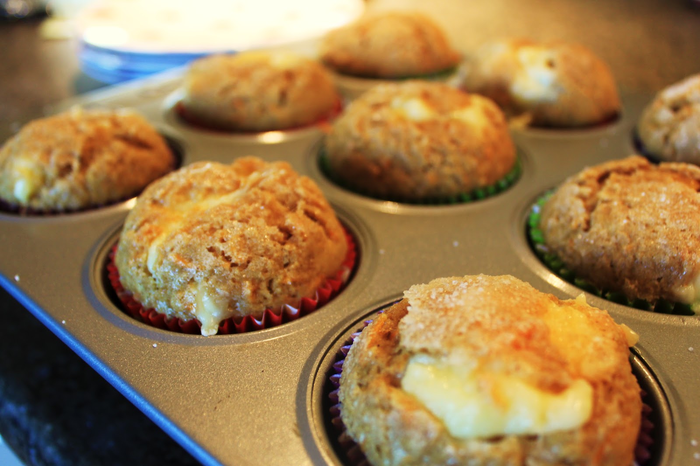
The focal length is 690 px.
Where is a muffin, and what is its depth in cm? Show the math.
Pixel: (490, 380)
Edge pixels: (343, 373), (637, 384)
Apparent size = √((637 − 343)² + (384 − 373)²) = 294 px
Actual size ≈ 6.2 cm
Depth = focal length × actual size ÷ apparent size = 690 × 6.2 ÷ 294 = 14.6 cm
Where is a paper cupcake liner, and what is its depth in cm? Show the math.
Pixel: (234, 321)
Edge pixels: (123, 311), (339, 292)
Apparent size = √((339 − 123)² + (311 − 292)²) = 217 px
Actual size ≈ 6.1 cm
Depth = focal length × actual size ÷ apparent size = 690 × 6.1 ÷ 217 = 19.4 cm
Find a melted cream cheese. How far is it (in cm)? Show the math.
Pixel: (493, 401)
Edge pixels: (401, 385), (590, 415)
Apparent size = √((590 − 401)² + (415 − 385)²) = 191 px
Actual size ≈ 3.9 cm
Depth = focal length × actual size ÷ apparent size = 690 × 3.9 ÷ 191 = 14.1 cm
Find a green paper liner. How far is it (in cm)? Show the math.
Pixel: (429, 201)
Edge pixels: (321, 171), (512, 185)
Apparent size = √((512 − 321)² + (185 − 171)²) = 192 px
Actual size ≈ 6.9 cm
Depth = focal length × actual size ÷ apparent size = 690 × 6.9 ÷ 192 = 24.8 cm
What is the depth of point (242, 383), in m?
0.17
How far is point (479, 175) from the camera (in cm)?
24.3
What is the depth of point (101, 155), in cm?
24.4
